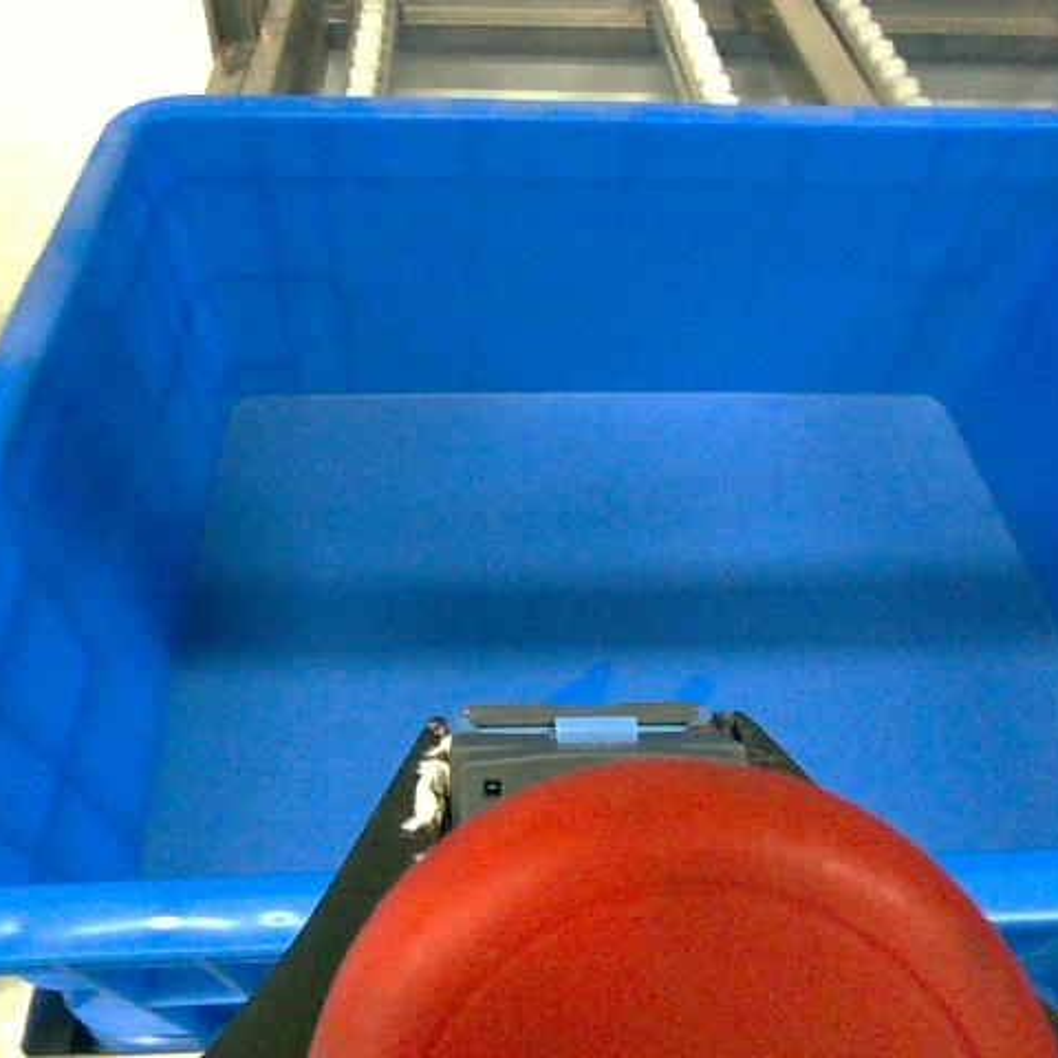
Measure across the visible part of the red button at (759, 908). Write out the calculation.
Physical span: about 4.6 cm
Edges: (375, 908), (979, 908)
Span in the image = 979 - 375 = 604 px
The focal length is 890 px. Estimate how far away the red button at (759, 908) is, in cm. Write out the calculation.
Depth = focal length * physical span / span in the image = 890 * 4.6 / 604 = 6.8 cm
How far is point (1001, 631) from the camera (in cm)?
40.7
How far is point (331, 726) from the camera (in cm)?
36.4
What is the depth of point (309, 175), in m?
0.362
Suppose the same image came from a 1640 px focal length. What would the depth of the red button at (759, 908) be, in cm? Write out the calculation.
Depth = focal length * physical span / span in the image = 1640 * 4.6 / 604 = 12.5 cm
